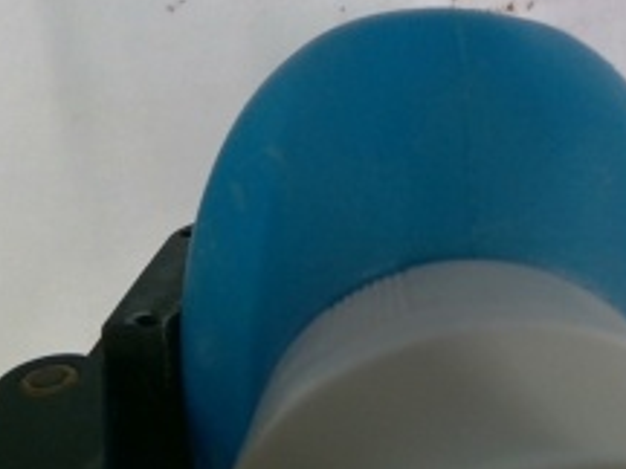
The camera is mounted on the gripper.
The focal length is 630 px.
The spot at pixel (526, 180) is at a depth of 8.5 cm.
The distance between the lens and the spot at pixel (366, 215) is 8.5 cm.
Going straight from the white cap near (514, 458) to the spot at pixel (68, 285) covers 23.7 cm.
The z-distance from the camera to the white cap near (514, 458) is 5.2 cm.
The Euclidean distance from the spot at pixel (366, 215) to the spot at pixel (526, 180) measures 2.2 cm.
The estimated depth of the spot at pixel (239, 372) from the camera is 8.7 cm.
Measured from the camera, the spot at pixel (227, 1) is 23.1 cm away.
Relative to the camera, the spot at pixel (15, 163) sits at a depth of 25.0 cm.
